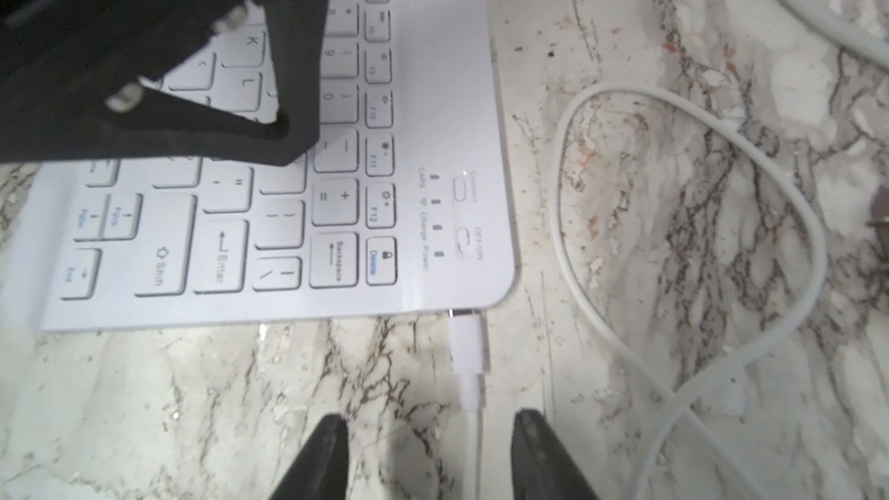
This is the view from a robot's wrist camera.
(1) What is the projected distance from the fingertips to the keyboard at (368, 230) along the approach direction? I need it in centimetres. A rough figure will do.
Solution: 5
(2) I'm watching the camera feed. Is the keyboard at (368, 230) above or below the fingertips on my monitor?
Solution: above
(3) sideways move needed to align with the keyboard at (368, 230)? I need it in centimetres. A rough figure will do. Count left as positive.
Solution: +2
